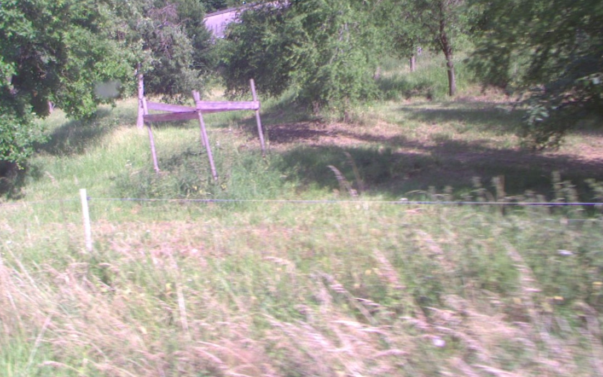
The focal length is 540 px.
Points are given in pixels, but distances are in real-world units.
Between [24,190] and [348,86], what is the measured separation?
870 cm

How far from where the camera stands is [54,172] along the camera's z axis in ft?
45.6

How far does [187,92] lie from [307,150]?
51.7 ft

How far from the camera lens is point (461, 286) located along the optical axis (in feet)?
13.1

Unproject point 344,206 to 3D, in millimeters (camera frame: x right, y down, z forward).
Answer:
(645, 273, 8493)

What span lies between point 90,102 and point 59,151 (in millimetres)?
3286

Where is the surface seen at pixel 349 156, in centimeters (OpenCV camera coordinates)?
(101, -66, 1185)

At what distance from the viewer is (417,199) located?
9051 millimetres

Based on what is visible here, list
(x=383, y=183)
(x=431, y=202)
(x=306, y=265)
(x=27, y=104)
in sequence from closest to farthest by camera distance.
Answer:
(x=306, y=265), (x=431, y=202), (x=383, y=183), (x=27, y=104)

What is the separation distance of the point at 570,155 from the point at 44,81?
13.4 m

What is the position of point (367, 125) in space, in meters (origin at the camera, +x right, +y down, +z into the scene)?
(2.00, -1.88, 16.95)

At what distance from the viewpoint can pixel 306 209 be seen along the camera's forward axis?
27.4ft

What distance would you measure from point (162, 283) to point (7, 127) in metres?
8.40

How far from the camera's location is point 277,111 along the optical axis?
29925 millimetres

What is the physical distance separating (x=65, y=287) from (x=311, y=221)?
11.2 feet

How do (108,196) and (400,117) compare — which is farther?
(400,117)

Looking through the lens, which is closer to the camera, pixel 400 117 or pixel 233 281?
pixel 233 281

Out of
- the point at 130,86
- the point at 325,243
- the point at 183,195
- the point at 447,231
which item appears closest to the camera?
the point at 325,243

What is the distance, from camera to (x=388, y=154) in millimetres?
12261

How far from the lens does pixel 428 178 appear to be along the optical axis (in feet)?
35.6

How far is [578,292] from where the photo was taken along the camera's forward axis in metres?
3.79

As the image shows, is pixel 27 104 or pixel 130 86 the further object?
pixel 130 86

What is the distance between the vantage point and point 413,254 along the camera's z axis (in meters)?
6.36
